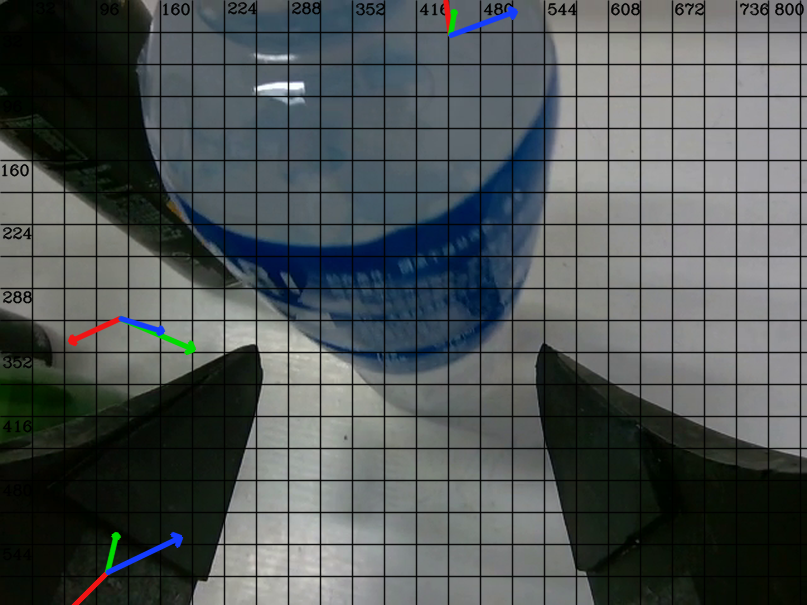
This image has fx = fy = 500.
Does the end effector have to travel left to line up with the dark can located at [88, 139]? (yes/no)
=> Yes.
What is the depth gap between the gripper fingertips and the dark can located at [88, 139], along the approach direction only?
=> Around 3.8 cm.
